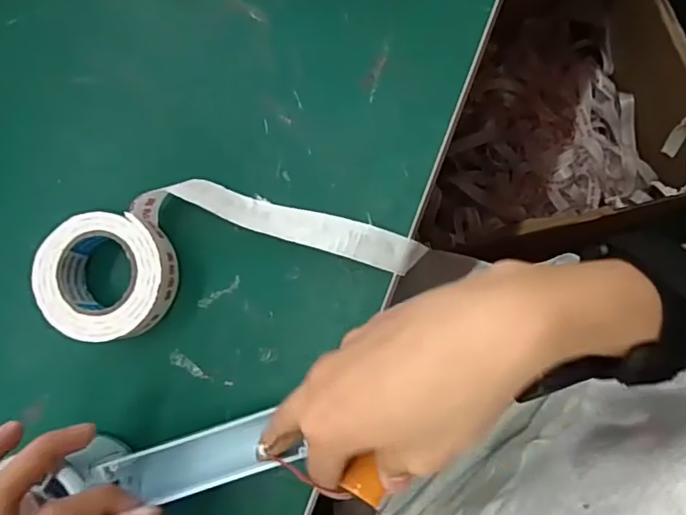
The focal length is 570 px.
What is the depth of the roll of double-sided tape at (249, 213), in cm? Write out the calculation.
Edge pixels: (50, 325), (417, 241)
Physical size ≈ 19.3 cm
Size in the image = sqrt((417 - 50)^2 + (325 - 241)^2) = 376 px
Depth = focal length * physical size / size in the image = 570 * 19.3 / 376 = 29.3 cm
